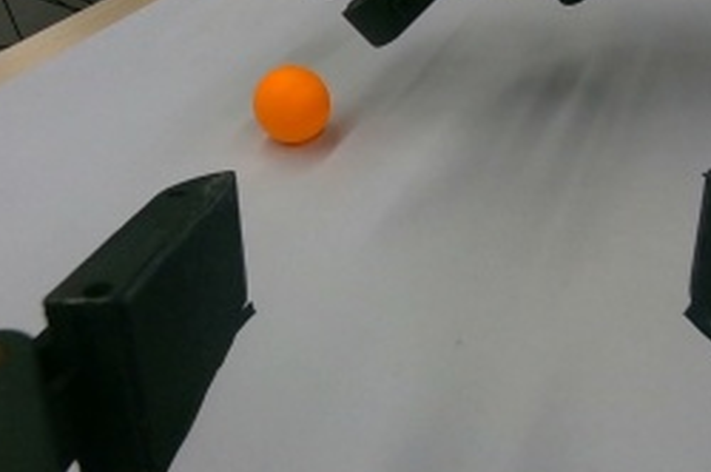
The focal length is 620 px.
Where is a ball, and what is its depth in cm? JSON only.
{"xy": [291, 100], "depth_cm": 31.3}
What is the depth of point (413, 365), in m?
0.225
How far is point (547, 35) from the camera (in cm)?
43.7
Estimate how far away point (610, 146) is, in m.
0.328
